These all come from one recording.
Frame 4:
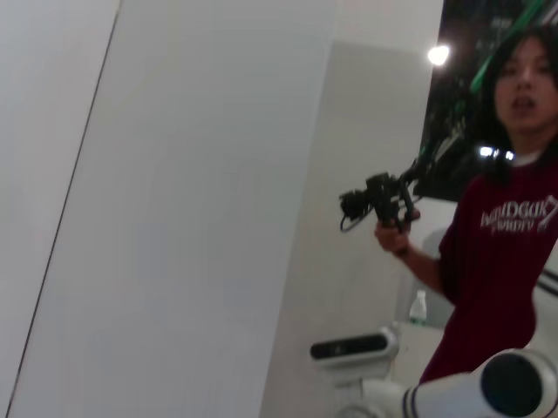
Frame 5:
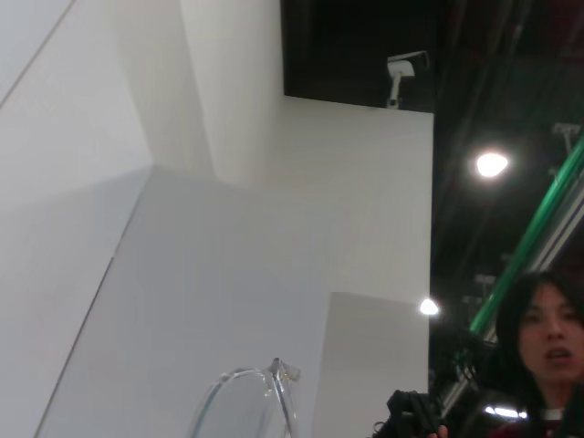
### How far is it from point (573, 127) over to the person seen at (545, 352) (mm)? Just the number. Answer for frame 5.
2761

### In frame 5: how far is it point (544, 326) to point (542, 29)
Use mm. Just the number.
2380

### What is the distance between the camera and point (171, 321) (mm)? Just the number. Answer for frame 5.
900

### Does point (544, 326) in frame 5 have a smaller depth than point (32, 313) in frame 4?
No.

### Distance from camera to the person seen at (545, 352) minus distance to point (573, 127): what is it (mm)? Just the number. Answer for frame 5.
-2325

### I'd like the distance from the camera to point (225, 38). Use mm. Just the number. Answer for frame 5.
1508

